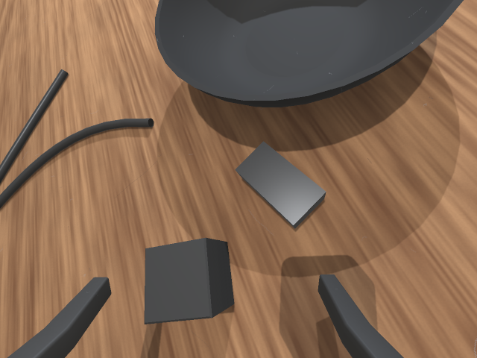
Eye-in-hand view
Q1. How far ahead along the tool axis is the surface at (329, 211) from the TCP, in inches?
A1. roughly 1.0 inches

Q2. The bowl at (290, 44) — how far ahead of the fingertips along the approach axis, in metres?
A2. roughly 0.091 metres

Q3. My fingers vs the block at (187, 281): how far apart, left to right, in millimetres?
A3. left by 11 millimetres

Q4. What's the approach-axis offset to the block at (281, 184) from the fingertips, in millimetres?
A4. roughly 26 millimetres

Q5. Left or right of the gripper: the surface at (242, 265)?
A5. right

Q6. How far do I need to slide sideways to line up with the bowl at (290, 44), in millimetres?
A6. right by 47 millimetres

